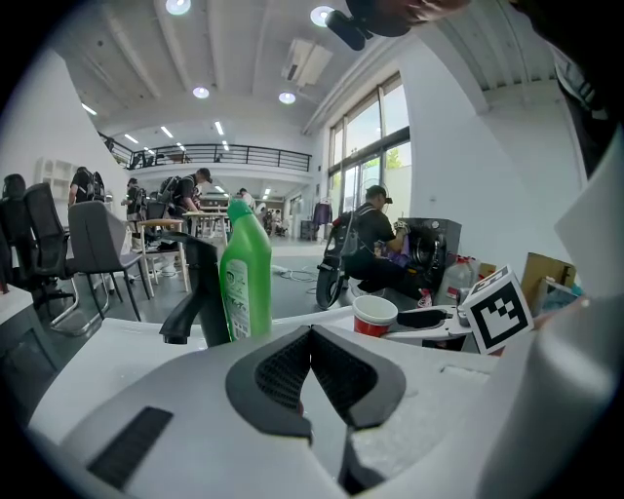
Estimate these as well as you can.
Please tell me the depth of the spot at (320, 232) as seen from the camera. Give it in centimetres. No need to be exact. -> 547cm from the camera.
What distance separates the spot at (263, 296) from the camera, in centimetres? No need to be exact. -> Estimated at 18cm.
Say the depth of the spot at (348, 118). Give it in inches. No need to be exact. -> The depth is 146in.
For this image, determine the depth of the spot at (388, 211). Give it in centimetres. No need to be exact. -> Around 286cm.
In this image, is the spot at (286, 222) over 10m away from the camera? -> no
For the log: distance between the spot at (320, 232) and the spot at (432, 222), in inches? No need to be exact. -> The distance is about 174in.
